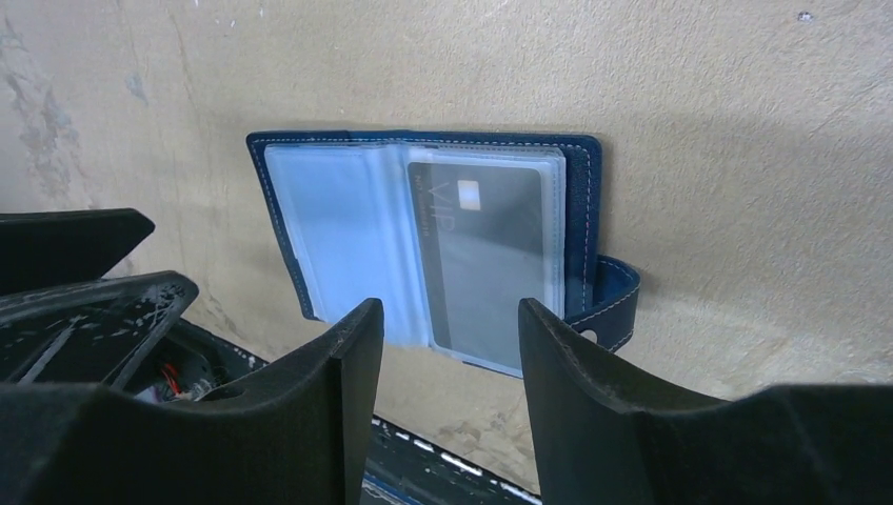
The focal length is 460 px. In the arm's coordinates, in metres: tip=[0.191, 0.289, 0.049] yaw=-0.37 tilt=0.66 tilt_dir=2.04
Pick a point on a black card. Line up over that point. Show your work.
Black card: pixel (475, 200)
Going straight down, the gripper lands at: (493, 266)
Offset right in the image ≈ -0.008 m
Offset up in the image ≈ 0.026 m
Image right, in the arm's axes = (cos(yaw), sin(yaw)) = (cos(-0.37), sin(-0.37)) = (0.932, -0.362)
Image up, in the arm's axes = (-sin(yaw), cos(yaw)) = (0.362, 0.932)
Move = offset right × image right + offset up × image up = -0.008 × (0.932, -0.362) + 0.026 × (0.362, 0.932) = (0.002, 0.027) m
Goal = tip + move = (0.191, 0.289) + (0.002, 0.027) = (0.193, 0.316) m
Length of the move = √(0.002² + 0.027²) = 0.027 m
Already lined up (within 0.02 m)? 0.027 ≥ 0.02, so no
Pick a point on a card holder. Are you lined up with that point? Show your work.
Card holder: pixel (355, 184)
Going straight down, the gripper lands at: (493, 266)
Offset right in the image ≈ -0.063 m
Offset up in the image ≈ 0.023 m
Image right, in the arm's axes = (cos(yaw), sin(yaw)) = (cos(-0.37), sin(-0.37)) = (0.932, -0.362)
Image up, in the arm's axes = (-sin(yaw), cos(yaw)) = (0.362, 0.932)
Move = offset right × image right + offset up × image up = -0.063 × (0.932, -0.362) + 0.023 × (0.362, 0.932) = (-0.050, 0.044) m
Goal = tip + move = (0.191, 0.289) + (-0.050, 0.044) = (0.141, 0.333) m
Length of the move = √((-0.050)² + 0.044²) = 0.067 m
Lined up (within 0.02 m)? 0.067 ≥ 0.02, so no
